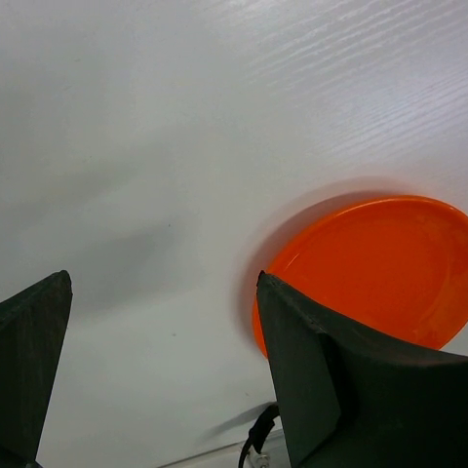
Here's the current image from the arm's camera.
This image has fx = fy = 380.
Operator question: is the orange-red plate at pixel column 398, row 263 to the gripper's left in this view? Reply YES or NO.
NO
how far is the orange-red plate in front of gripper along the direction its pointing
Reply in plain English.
Projected onto the approach axis, the distance from the fingertips to the orange-red plate comes to 2.3 inches.
